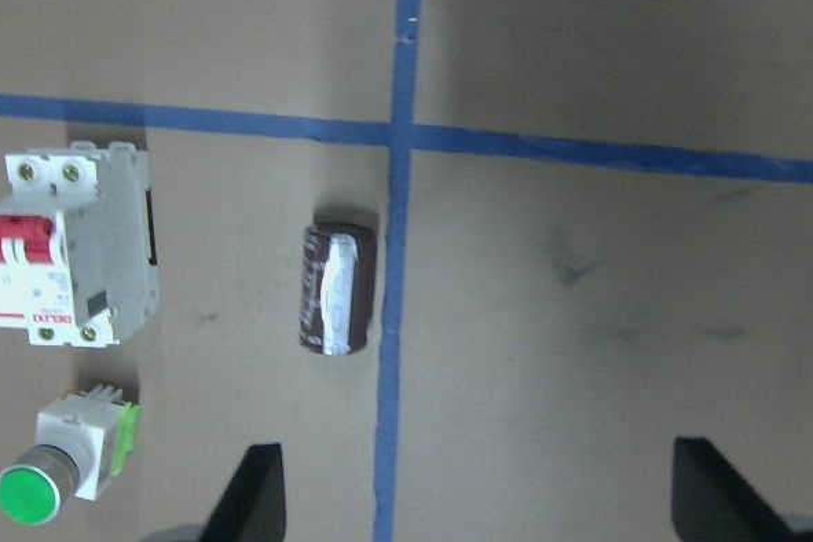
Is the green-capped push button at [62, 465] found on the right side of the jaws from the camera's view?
No.
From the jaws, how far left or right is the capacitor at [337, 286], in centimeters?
4.8 centimeters to the left.
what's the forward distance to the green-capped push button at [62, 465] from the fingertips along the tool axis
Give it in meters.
0.103 meters.
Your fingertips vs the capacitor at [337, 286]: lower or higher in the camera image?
Lower.
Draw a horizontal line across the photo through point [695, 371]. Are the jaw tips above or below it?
Below.
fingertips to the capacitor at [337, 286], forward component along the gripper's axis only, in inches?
4.1 inches.
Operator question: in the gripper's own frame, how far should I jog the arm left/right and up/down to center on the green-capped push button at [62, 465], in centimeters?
16.5 centimeters to the left, 5.5 centimeters down.
